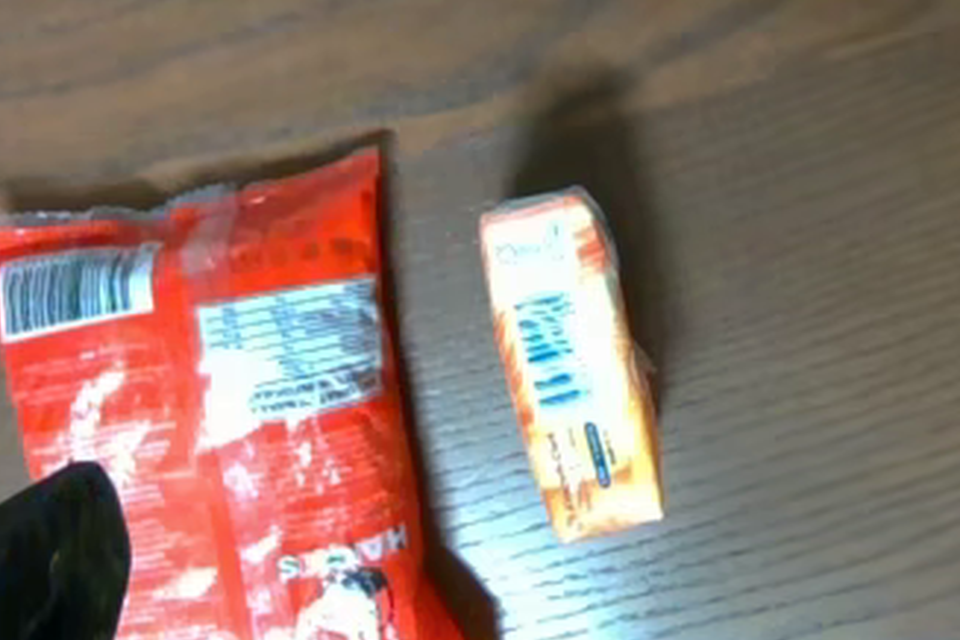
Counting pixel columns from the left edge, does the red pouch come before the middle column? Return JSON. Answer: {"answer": "yes"}
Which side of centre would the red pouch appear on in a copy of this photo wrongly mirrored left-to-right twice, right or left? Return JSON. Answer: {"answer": "left"}
